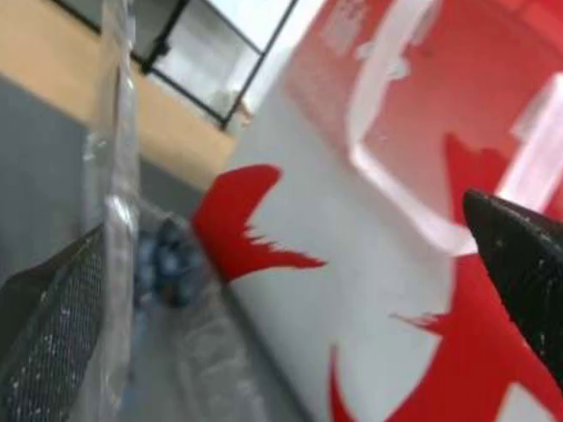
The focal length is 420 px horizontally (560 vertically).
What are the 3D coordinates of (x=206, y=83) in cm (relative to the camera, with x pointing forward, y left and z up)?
(275.7, 51.5, 65.4)

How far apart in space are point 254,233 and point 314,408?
12.0cm

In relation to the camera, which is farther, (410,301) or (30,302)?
(410,301)

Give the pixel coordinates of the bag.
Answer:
(391, 213)

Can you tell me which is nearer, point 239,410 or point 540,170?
point 540,170

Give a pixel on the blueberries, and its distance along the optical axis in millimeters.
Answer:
(165, 264), 284 millimeters

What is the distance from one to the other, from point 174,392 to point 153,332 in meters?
0.03

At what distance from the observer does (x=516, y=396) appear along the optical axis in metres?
0.28

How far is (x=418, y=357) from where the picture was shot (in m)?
0.30

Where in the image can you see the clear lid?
(114,153)

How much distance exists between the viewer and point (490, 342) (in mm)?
283

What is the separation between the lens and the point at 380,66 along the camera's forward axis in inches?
11.02

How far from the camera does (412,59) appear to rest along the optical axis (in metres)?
0.30

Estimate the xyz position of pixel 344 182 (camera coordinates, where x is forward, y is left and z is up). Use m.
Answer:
(0.328, -0.048, 0.017)

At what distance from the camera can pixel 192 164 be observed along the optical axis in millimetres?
535

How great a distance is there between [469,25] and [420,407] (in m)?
0.20

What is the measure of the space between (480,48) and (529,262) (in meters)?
0.21

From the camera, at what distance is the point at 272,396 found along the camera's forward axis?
1.085ft

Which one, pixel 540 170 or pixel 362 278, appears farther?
pixel 362 278

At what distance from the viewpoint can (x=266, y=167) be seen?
0.38 metres
